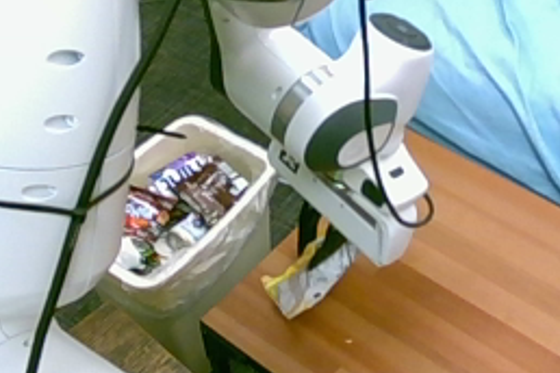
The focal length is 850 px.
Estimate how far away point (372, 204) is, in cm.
89.4
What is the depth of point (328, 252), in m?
1.00
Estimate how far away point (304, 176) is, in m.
0.97
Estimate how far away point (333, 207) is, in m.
0.95
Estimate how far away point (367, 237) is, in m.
0.93
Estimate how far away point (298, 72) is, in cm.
77.9
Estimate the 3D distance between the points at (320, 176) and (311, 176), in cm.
1.4
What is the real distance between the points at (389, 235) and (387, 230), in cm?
0.5
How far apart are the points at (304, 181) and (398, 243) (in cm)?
13.6
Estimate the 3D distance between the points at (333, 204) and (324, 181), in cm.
2.8
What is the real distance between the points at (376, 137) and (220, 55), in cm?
16.6
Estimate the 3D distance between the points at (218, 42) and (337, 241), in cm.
30.0
